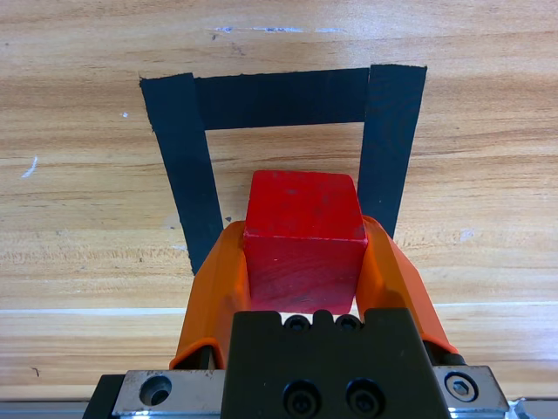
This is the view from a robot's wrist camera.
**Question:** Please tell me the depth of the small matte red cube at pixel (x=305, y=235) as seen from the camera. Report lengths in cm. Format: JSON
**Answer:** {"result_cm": 11.5}

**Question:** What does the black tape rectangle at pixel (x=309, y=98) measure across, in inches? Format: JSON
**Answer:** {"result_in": 0.7}

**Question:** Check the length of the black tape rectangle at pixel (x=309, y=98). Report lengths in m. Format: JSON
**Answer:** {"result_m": 0.062}

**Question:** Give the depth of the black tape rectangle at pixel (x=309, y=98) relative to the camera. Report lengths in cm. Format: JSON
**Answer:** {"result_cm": 12.6}

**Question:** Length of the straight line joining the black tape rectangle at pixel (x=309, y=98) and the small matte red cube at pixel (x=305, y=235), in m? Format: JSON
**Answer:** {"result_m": 0.051}

